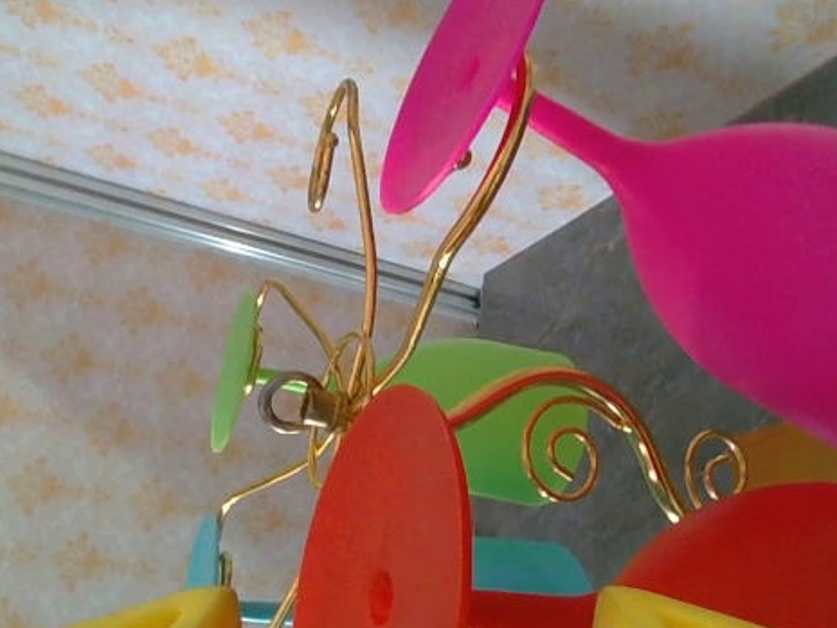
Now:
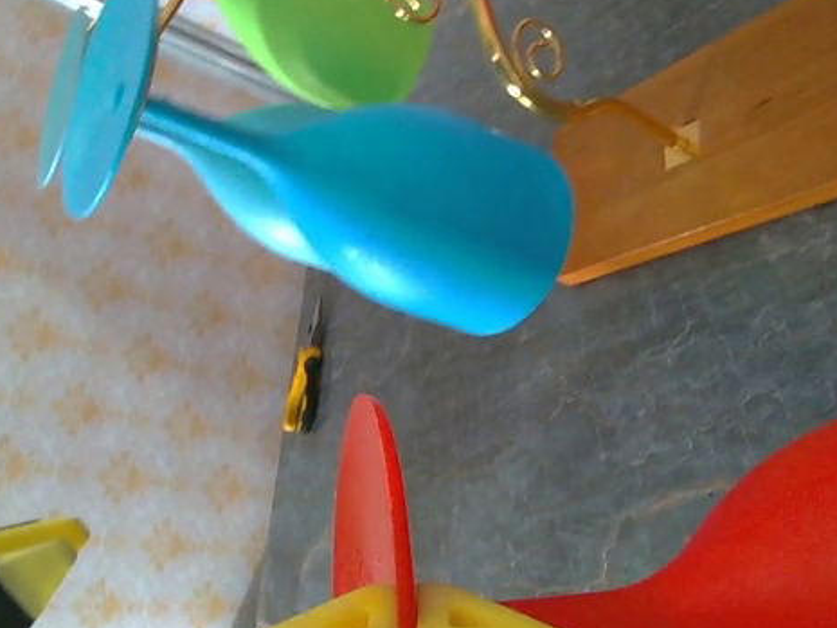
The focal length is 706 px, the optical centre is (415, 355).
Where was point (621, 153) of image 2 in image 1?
hidden
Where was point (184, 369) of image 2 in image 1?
hidden
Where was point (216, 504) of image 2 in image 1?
out of view
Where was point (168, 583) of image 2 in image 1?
out of view
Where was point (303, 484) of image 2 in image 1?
out of view
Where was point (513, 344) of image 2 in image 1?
out of view
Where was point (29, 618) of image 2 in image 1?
out of view
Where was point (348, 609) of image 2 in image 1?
on the gripper
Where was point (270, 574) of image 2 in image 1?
out of view
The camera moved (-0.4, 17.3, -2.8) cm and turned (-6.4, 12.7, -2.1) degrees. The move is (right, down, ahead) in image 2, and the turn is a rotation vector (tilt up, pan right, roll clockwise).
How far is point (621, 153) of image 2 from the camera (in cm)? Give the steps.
In image 1: hidden, so can't triangulate
Depth by eye ≈ 46.7 cm
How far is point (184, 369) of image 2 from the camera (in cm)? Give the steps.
In image 1: hidden, so can't triangulate
Depth by eye ≈ 86.0 cm
